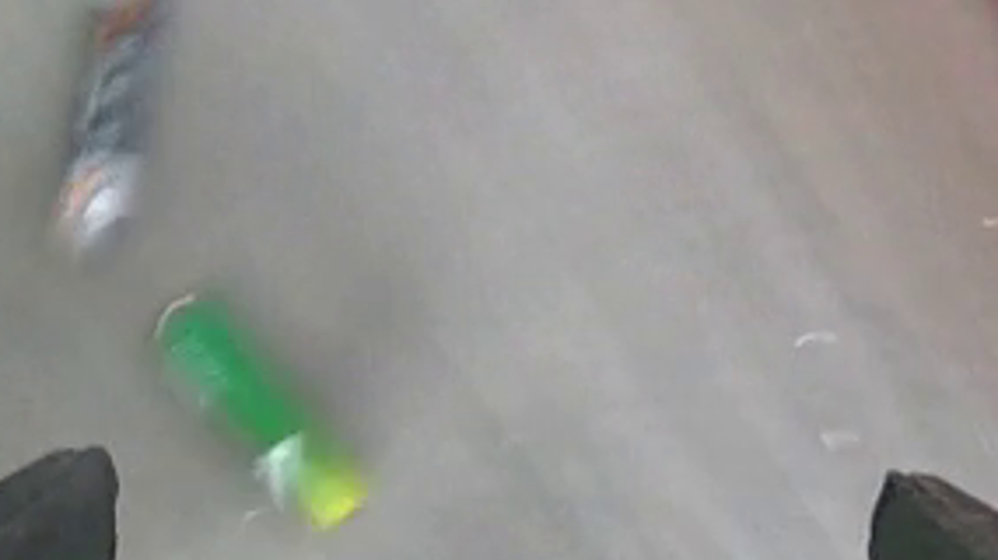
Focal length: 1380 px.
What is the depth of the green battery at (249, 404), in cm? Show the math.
Real span ~ 4.4 cm
Edge pixels: (167, 308), (344, 516)
Apparent span = sqrt((344 - 167)**2 + (516 - 308)**2) = 273 px
Distance from the camera = focal length * real span / apparent span = 1380 * 4.4 / 273 = 22.2 cm
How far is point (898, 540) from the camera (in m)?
0.139
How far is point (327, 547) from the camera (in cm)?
22.5
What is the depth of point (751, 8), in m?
0.259
